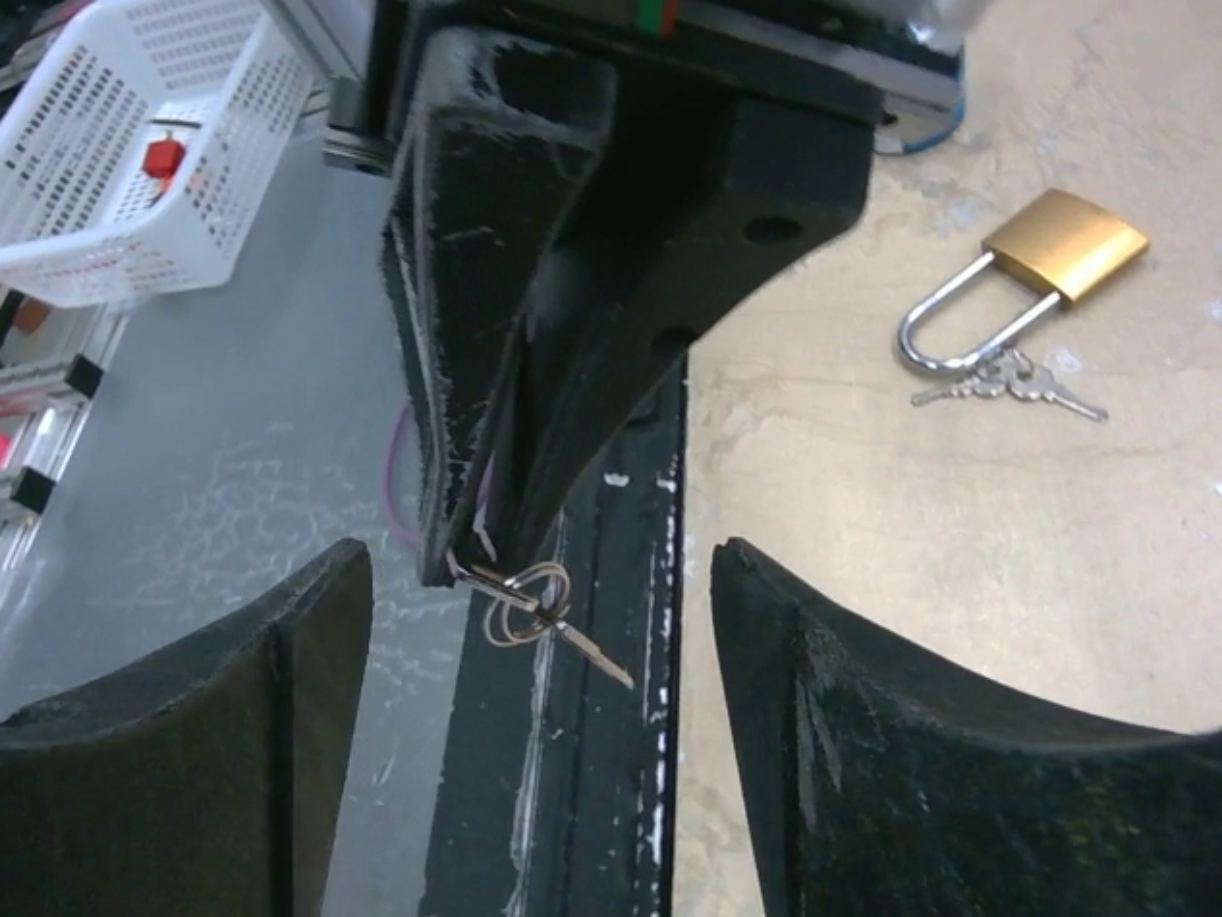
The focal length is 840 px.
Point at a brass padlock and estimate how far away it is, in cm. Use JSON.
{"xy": [1066, 242], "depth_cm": 40.1}
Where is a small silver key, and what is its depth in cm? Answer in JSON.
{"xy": [1037, 387], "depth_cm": 38.7}
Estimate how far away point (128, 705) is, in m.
0.075
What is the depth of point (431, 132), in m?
0.099
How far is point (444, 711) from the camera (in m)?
0.425
